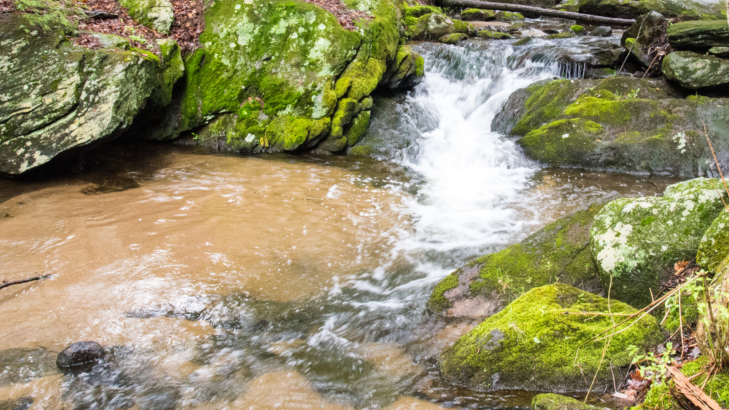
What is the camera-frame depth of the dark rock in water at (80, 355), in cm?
389.1
